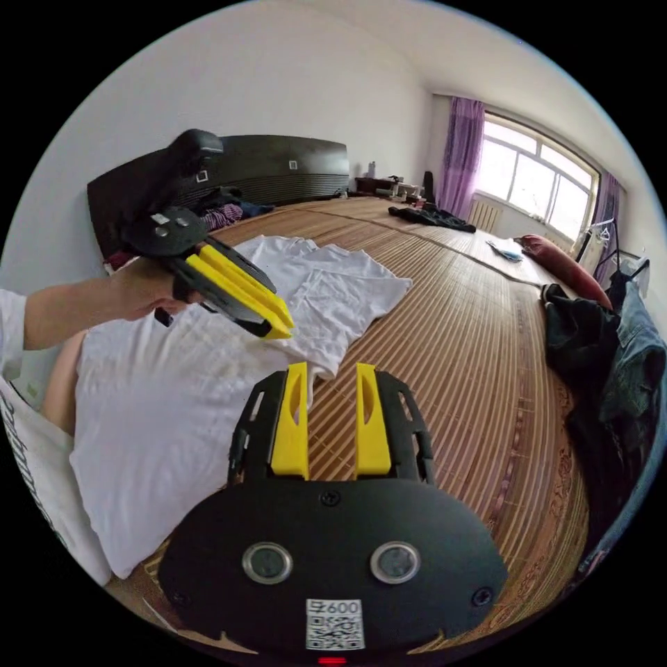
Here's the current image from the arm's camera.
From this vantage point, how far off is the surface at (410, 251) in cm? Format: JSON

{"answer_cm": 64.3}

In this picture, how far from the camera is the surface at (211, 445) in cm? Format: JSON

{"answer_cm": 21.7}

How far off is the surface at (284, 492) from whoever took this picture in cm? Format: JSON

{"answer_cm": 4.5}

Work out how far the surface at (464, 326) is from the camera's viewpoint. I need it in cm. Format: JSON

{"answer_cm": 37.7}

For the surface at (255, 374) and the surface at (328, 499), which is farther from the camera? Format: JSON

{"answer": "surface at (255, 374)"}

